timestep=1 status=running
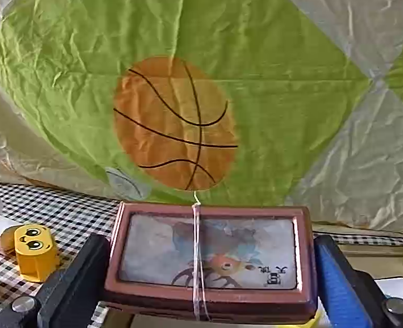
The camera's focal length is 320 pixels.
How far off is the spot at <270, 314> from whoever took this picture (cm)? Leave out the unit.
9
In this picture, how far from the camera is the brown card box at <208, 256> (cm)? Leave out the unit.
11
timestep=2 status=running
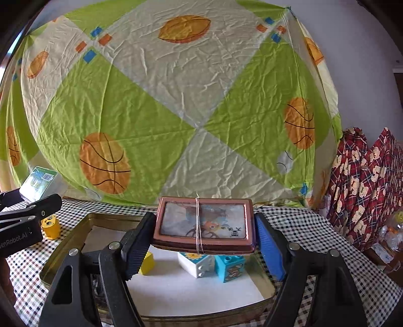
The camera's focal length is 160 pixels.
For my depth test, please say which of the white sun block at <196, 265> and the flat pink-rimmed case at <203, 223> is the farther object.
white sun block
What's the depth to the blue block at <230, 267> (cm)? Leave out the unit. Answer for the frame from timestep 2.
17
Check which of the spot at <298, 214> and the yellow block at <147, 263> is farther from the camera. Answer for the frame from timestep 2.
spot at <298, 214>
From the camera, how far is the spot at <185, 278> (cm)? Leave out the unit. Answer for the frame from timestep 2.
19
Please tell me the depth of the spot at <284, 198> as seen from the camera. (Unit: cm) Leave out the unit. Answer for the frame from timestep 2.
43
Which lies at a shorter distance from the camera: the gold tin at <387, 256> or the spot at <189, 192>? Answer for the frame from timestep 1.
gold tin at <387, 256>
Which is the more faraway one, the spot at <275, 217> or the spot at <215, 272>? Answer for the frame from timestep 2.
spot at <275, 217>
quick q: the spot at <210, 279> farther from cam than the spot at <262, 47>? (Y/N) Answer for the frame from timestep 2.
N
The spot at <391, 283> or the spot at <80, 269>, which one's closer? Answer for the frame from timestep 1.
spot at <80, 269>
